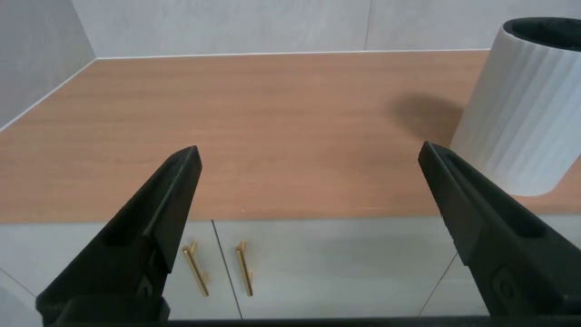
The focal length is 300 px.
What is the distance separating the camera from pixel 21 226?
1.333ft

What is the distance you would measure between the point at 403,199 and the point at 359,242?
108mm

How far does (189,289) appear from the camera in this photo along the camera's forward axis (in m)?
0.566

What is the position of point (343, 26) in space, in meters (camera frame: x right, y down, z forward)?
(0.157, -0.401, 0.850)

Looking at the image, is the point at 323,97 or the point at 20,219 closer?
the point at 20,219

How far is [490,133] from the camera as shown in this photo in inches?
15.78

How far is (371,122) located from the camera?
577 mm

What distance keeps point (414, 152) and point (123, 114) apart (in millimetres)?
576

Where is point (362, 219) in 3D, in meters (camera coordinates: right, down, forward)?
(0.100, 0.072, 0.403)

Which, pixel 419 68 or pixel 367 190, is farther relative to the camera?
pixel 419 68

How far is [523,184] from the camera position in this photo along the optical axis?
0.403 metres

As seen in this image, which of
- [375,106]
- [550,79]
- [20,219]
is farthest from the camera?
[375,106]

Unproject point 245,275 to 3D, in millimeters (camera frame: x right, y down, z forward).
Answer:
(-73, 184, 499)

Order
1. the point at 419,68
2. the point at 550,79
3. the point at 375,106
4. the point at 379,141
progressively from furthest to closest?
the point at 419,68
the point at 375,106
the point at 379,141
the point at 550,79

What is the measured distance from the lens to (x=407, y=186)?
0.432 meters

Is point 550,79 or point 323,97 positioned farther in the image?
point 323,97

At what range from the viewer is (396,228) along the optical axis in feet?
1.471

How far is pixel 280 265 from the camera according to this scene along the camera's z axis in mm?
514

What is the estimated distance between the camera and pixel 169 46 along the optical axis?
2.850 feet

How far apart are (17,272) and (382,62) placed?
3.043ft

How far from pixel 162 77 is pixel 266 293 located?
586mm

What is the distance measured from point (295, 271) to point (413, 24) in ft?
2.499

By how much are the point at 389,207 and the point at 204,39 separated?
730mm
